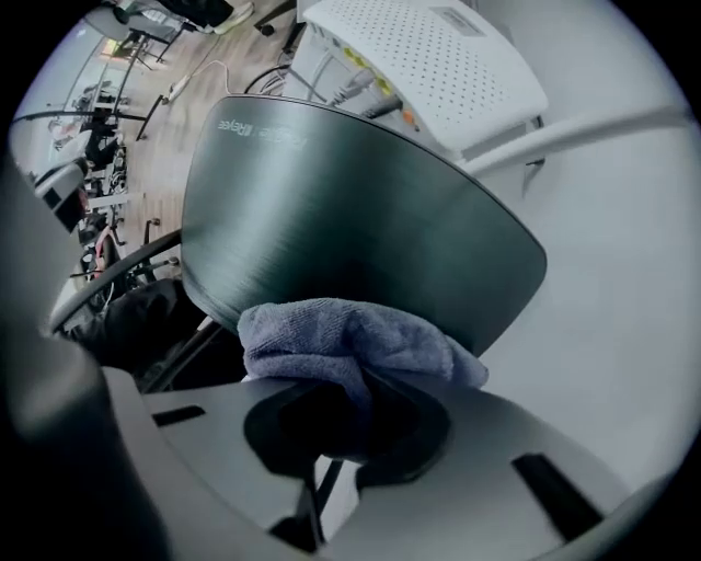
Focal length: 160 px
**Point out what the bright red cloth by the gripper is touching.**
The cloth is bluish-grey, not bright red; it touches the dark panel and the gripper.

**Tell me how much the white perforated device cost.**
The photo doesn't show what it cost, so I can't tell.

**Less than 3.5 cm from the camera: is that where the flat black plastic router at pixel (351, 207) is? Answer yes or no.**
no

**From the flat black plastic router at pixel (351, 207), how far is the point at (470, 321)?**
9.0 cm

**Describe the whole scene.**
A gripper with black fingertips is at a bluish-grey cloth, in front of a dark, shiny panel-like device with Reyee branding. Behind it is a white perforated device with cables plugged in, beside a pale surface. A cluttered room with a wood-look floor and chairs appears at the upper left.

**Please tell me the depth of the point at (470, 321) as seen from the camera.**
8.2 cm

